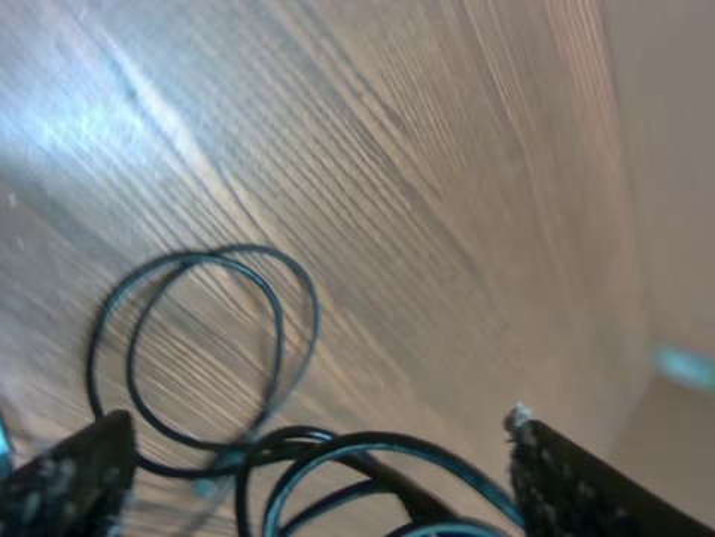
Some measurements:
<question>Range to the surface at (267, 42), in centimeters? Use a full sentence.</question>
<answer>Measured from the camera, the surface at (267, 42) is 26.5 cm away.</answer>
<question>Range to the surface at (9, 221), in centimeters? Use a full sentence.</question>
<answer>Measured from the camera, the surface at (9, 221) is 21.1 cm away.</answer>
<question>Range to the surface at (364, 45), in centimeters? Use a full sentence.</question>
<answer>Measured from the camera, the surface at (364, 45) is 30.5 cm away.</answer>
<question>Range to the surface at (14, 221), in centimeters? Use a full sentence.</question>
<answer>Measured from the camera, the surface at (14, 221) is 21.2 cm away.</answer>
